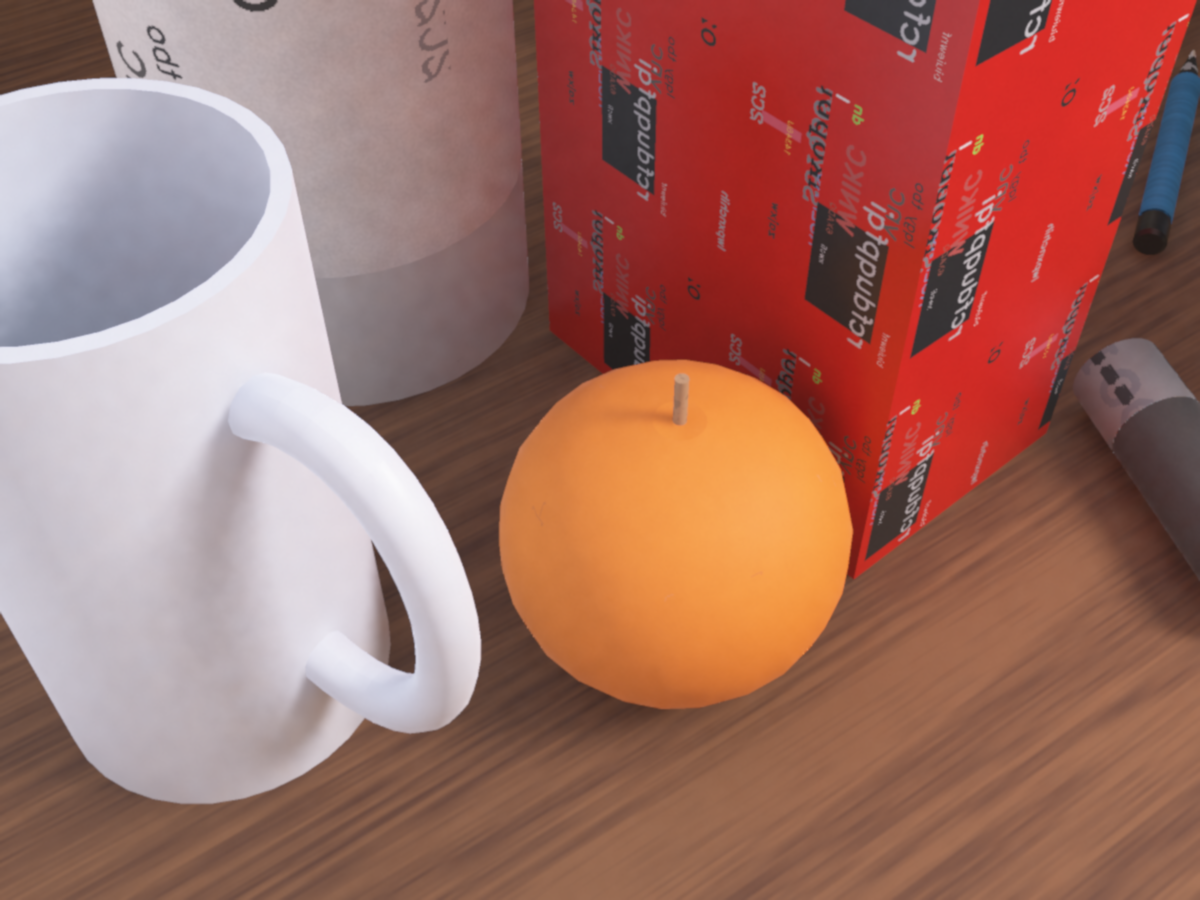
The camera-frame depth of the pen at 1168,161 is 37.2 cm.
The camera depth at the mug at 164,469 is 18.7 cm.
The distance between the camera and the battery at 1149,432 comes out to 28.9 cm.
